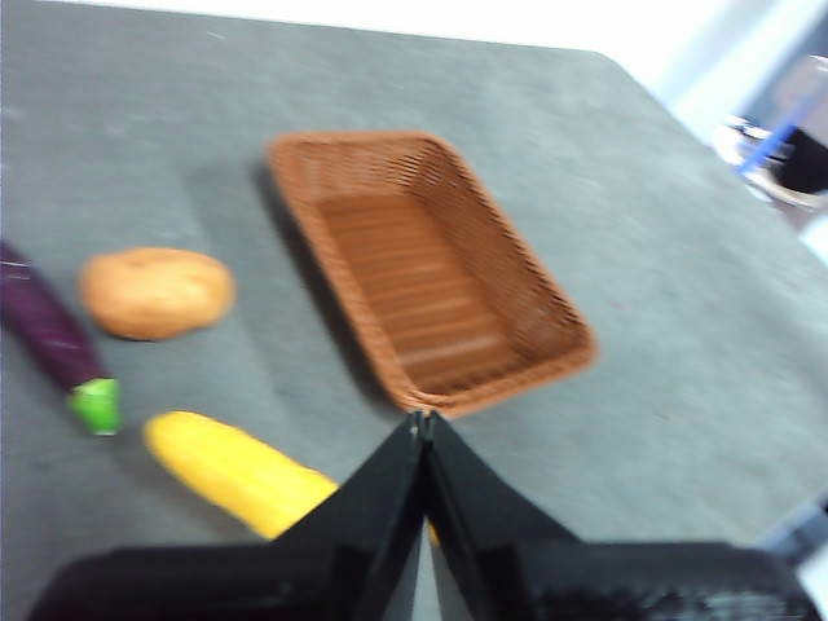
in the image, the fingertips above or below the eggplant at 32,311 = below
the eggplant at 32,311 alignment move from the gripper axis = left by 236 millimetres / down by 53 millimetres
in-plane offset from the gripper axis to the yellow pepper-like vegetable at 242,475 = left by 103 millimetres / down by 132 millimetres
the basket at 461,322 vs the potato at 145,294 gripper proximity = the potato
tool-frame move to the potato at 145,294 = left by 178 millimetres / down by 50 millimetres / forward by 242 millimetres
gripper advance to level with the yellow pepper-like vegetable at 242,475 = 166 millimetres
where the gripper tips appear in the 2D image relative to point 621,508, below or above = above
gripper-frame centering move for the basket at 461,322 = right by 34 millimetres / down by 121 millimetres
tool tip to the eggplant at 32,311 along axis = 219 millimetres
